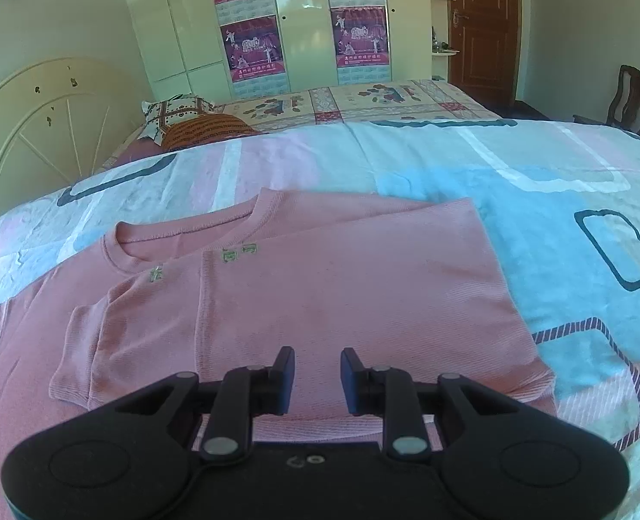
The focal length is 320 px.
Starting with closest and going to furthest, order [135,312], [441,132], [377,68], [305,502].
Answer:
[305,502] < [135,312] < [441,132] < [377,68]

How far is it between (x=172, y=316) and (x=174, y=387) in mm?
171

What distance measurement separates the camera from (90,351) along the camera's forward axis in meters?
0.211

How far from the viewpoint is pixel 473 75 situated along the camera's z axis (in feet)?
8.279

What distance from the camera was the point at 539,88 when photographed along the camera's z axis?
91.66 inches

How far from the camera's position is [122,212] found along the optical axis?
364 mm

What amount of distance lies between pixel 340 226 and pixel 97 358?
234mm

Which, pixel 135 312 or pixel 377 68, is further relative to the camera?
pixel 377 68

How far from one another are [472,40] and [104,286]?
337.2 centimetres

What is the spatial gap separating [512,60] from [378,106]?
240.9 centimetres

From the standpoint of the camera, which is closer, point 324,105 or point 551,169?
point 551,169

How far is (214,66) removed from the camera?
192.2 centimetres

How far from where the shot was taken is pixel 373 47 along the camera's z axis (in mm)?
1959

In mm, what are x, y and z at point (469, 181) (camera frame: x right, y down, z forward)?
(163, -88, 319)

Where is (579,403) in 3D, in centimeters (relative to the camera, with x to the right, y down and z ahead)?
(17.1, 9.0, 14.2)

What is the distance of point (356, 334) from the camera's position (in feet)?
0.662

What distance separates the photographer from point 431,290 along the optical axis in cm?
21.7

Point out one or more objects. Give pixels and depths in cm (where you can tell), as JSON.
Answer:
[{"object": "headboard", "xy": [45, 115]}, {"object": "dark wooden chair", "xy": [630, 98]}, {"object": "brown wooden door", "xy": [484, 38], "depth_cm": 224.9}, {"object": "shirt", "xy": [324, 279], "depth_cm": 23.8}, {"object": "bedspread", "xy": [518, 193], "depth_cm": 29.9}, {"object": "patterned pillow", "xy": [174, 111], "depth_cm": 136.9}]
